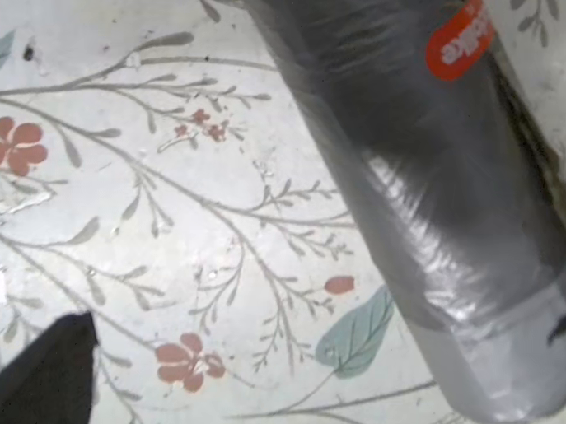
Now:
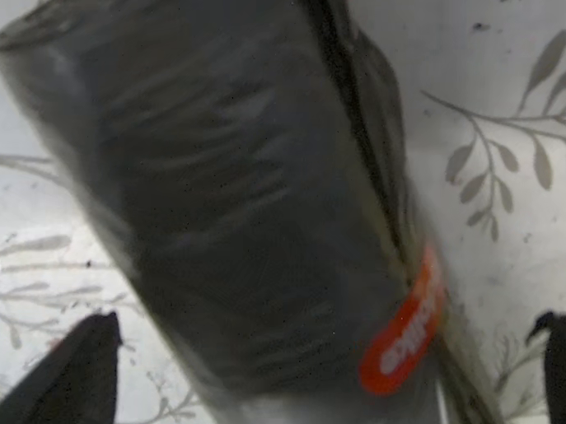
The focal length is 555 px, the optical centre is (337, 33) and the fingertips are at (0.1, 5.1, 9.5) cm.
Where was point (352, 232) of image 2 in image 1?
out of view
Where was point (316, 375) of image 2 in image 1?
[391, 54]
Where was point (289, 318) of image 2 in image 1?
[367, 3]
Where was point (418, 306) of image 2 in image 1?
[471, 21]
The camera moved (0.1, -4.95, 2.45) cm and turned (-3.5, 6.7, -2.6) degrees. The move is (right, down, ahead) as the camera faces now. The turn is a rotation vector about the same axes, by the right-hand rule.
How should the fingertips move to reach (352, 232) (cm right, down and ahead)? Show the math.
Match in image 1: out of view, so can't triangulate
Estimated depth ≈ 7.9 cm
Right of the camera = (x - centre x) × depth / focal length = (352 - 337) × 7.9 / 555 = 0.2 cm
Down from the camera = (y - centre y) × depth / focal length = (232 - 33) × 7.9 / 555 = 2.8 cm
From the fingertips = (right, down, depth) - fingertips = (0.2, 2.8, 7.9) - (0.1, 5.1, 9.5) = (0.1, -2.3, -1.6) cm
Would the fingertips close on that exact spot? no
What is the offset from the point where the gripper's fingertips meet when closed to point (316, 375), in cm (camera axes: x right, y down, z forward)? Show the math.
Match in image 1: (391, 54)
Lens distortion: small
With the camera's turn undone = (391, 54) rotated by (3.5, -6.7, 2.6) degrees = (326, 21)
Disparity in y = 21 - 375 = -354 px
Pixels from centre = 21 - 33 = -12 px
Depth = (focal length × move down - pixels from centre × move ahead) / disparity = (555 × (-4.95) - (-12) × 2.45) / (-354) = (-2747.25 - (-29.4)) / (-354) = -2717.85 / (-354) = 7.7 cm
Right of the camera ≈ -0.3 cm
Down from the camera ≈ 4.4 cm
From the fingertips = (right, down, depth) - fingertips = (-0.3, 4.4, 7.7) - (0.1, 5.1, 9.5) = (-0.4, -0.7, -1.8) cm
Would the fingertips close on that exact spot? maybe
